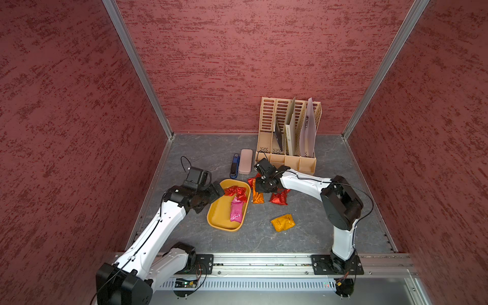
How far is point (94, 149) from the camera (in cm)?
66.3
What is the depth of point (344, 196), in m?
0.56
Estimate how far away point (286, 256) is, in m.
0.79
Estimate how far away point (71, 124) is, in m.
0.57
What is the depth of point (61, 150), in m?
0.55
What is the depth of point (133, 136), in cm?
88.0
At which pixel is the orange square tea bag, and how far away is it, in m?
(283, 223), 0.840 m
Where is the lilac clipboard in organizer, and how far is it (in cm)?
(307, 142), 118.9 cm
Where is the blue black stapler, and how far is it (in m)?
(233, 174), 1.020 m
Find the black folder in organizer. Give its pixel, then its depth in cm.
(277, 134), 104.4 cm
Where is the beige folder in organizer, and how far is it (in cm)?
(290, 136), 91.8 cm
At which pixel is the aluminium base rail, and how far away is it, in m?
(263, 265), 0.770 m
